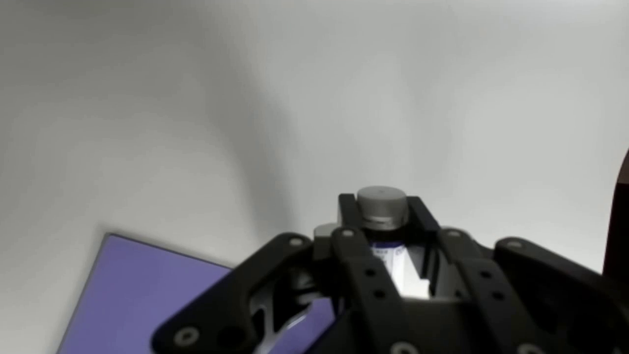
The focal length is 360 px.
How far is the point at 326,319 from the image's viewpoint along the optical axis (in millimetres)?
242

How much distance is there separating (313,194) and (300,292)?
114 millimetres

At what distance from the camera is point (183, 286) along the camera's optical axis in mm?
213

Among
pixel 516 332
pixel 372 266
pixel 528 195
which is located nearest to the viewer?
pixel 516 332

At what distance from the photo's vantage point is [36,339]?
0.194 metres

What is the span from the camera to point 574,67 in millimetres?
279

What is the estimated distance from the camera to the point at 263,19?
0.211 m

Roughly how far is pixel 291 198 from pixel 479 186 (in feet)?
0.464

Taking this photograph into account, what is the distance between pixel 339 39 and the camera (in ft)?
0.738

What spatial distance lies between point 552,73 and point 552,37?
0.027 meters

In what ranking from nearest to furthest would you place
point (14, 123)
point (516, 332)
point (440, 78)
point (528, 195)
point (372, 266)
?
1. point (516, 332)
2. point (372, 266)
3. point (14, 123)
4. point (440, 78)
5. point (528, 195)

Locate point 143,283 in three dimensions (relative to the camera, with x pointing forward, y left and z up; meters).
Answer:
(0.206, 0.099, -0.060)

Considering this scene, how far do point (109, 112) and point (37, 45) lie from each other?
0.045 meters

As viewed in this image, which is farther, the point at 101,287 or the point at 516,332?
the point at 101,287

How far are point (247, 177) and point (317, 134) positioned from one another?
51mm

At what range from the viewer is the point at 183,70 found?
0.663 feet

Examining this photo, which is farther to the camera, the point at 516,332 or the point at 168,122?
the point at 168,122

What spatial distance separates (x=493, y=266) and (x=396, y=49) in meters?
0.173

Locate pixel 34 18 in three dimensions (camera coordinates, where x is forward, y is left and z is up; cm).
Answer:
(18.1, 14.1, 8.0)

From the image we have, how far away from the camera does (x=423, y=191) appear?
9.92 inches

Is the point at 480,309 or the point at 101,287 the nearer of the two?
the point at 480,309

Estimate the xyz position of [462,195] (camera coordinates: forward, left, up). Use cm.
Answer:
(26.1, -10.6, -1.2)

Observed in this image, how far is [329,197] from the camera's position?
233 millimetres
